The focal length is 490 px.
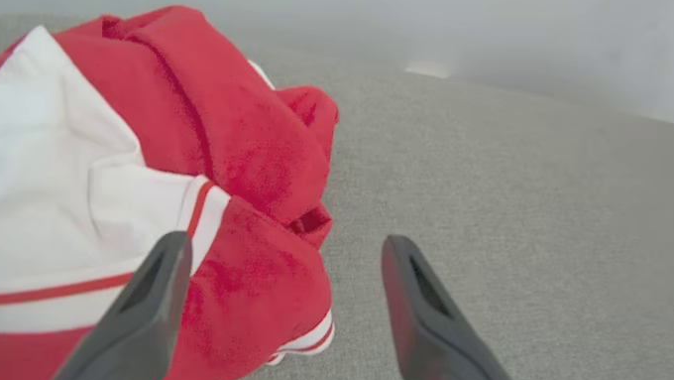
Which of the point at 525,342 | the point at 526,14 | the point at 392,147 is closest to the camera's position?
the point at 525,342

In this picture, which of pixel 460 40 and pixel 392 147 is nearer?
pixel 392 147

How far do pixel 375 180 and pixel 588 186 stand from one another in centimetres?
16.7

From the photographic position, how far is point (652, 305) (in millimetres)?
311

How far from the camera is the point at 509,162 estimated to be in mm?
341

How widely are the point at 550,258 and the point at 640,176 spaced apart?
0.15 meters

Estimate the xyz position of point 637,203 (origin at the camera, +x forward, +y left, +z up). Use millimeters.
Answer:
(366, -215, -10)

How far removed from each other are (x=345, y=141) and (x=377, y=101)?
0.172 ft

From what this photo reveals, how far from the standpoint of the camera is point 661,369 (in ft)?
0.94

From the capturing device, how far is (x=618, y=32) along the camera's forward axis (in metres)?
0.64

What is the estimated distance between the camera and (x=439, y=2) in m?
0.58

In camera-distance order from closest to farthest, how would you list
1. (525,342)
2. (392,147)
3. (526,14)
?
(525,342), (392,147), (526,14)

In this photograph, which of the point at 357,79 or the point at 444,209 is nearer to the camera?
the point at 444,209

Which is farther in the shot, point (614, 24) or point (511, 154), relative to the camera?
point (614, 24)

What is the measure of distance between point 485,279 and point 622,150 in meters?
0.22

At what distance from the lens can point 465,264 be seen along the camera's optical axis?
0.27 metres

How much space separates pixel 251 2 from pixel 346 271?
0.40 meters

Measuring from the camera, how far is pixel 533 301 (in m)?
0.28

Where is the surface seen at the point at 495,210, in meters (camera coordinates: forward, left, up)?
(0.305, -0.095, -0.013)

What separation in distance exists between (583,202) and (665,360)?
10.7 centimetres

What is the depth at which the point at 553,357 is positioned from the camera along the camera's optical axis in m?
0.26

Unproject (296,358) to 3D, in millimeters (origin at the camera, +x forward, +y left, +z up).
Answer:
(217, 19, -77)

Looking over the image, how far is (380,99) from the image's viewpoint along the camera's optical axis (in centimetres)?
34.3
